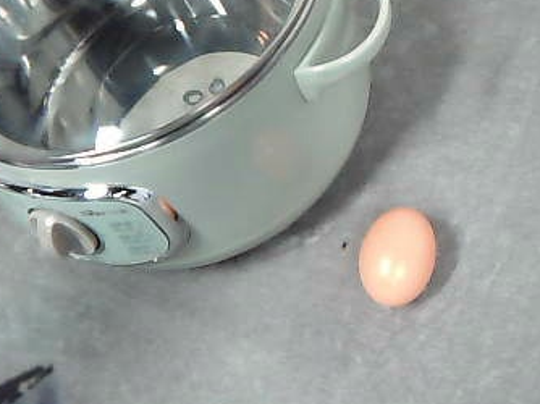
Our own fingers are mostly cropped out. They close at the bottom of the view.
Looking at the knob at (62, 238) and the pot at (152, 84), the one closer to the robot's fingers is the knob.
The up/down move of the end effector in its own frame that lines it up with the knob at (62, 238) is 6.8 cm down.
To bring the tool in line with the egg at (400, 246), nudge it right.
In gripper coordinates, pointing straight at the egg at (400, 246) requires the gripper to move down.
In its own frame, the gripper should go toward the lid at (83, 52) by 16.6 cm to the left and 1.4 cm up.
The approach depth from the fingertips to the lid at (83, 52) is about 40.3 cm.
